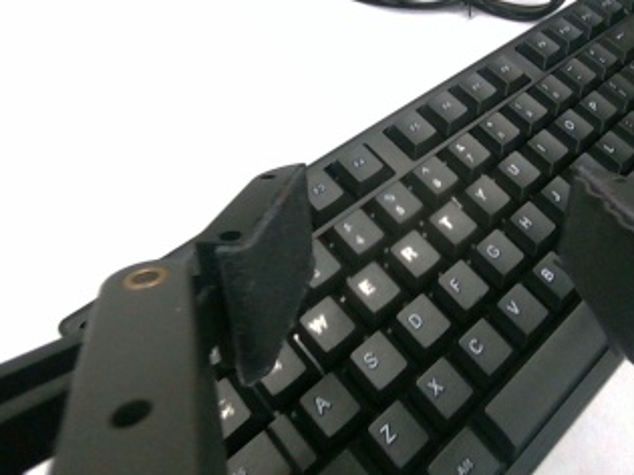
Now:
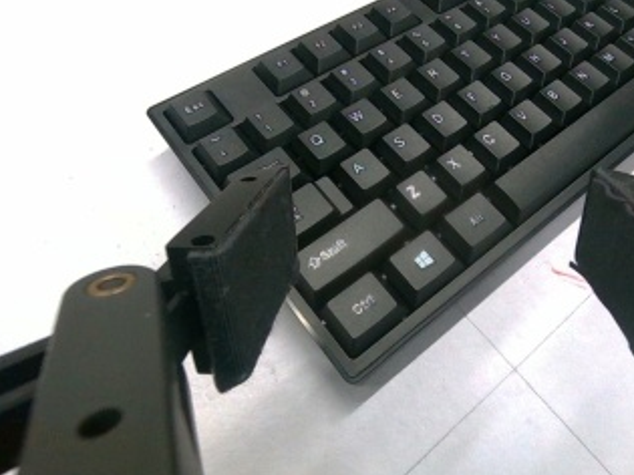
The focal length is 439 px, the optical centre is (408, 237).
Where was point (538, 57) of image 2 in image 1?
[528, 222]
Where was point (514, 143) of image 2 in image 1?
[504, 352]
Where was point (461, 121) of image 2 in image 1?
[443, 325]
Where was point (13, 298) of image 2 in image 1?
out of view
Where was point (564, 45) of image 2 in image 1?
[557, 203]
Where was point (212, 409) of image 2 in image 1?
out of view
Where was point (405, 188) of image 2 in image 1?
[377, 431]
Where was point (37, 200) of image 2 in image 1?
out of view
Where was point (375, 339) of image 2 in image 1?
out of view
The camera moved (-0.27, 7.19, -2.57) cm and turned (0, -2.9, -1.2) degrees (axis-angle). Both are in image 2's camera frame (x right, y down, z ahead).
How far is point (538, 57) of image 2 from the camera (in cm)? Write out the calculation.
In image 1: (528, 222)
Lens distortion: small
With the camera's turn undone = (528, 222) rotated by (0, 2.9, 1.2) degrees = (553, 225)
Parallax in y = 225 - 57 = 168 px
Pixels from centre = 225 - 237 = -12 px
Depth = (focal length * move down - pixels from centre * move ahead) / parallax = (439 * 7.19 - (-12) * (-2.57)) / 168 = (3156.41 - 30.84) / 168 = 3125.57 / 168 = 18.6 cm
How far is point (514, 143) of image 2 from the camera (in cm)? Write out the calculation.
In image 1: (504, 352)
Lens distortion: small
With the camera's turn undone = (504, 352) rotated by (0, 2.9, 1.2) degrees = (525, 356)
Parallax in y = 356 - 143 = 213 px
Pixels from centre = 356 - 237 = 119 px
Depth = (focal length * move down - pixels from centre * move ahead) / parallax = (439 * 7.19 - 119 * (-2.57)) / 213 = (3156.41 - (-305.83)) / 213 = 3462.24 / 213 = 16.3 cm
